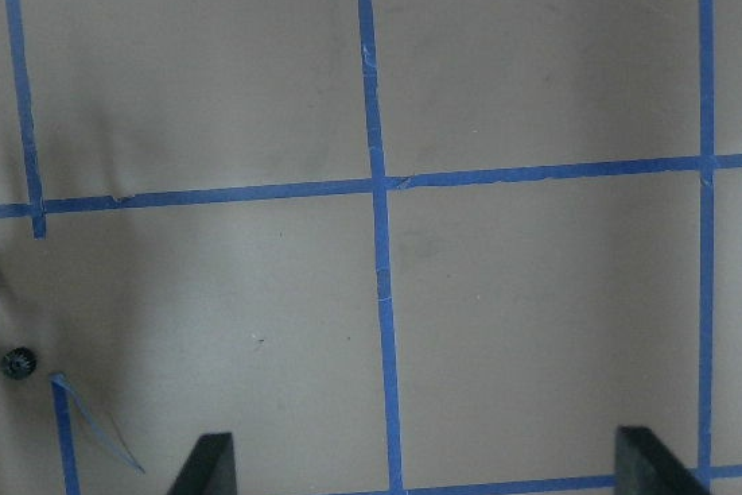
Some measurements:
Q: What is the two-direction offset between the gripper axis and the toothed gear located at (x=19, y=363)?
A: Left: 271 mm / down: 80 mm
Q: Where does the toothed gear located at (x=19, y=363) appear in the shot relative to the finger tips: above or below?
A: Above
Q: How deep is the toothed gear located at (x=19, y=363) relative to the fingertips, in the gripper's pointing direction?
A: 286 mm
